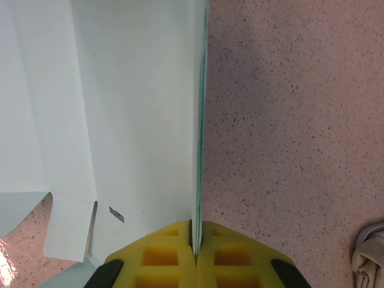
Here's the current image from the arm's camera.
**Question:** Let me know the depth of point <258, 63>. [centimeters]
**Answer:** The depth is 29.0 centimeters.

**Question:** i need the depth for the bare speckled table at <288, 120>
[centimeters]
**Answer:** 30.7 centimeters or so.

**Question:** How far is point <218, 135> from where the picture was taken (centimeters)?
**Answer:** That's 27.3 centimeters.

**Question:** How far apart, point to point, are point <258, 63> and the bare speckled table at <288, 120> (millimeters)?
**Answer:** Around 83 millimeters.

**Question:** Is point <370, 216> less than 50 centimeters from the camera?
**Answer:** Yes.

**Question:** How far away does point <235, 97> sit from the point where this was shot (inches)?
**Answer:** It's roughly 11.0 inches from the lens.

